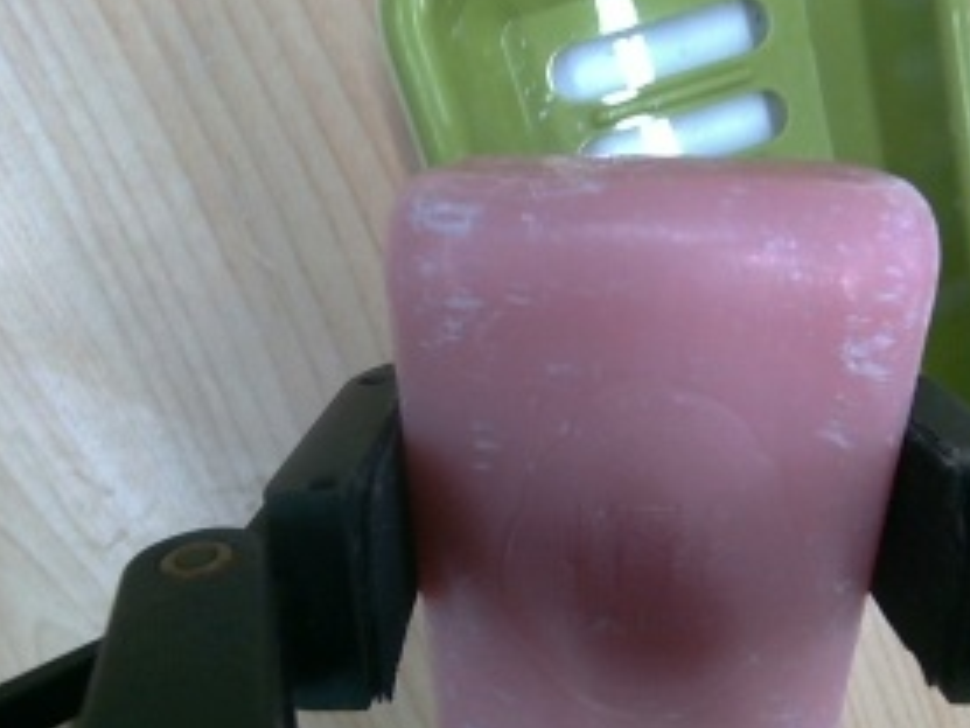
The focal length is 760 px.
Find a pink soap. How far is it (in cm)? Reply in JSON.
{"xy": [660, 309], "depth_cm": 6.6}
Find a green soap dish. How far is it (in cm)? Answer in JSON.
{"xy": [604, 64], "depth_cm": 14.0}
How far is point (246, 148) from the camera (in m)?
0.148
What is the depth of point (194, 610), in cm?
6.0
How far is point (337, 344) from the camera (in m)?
0.159
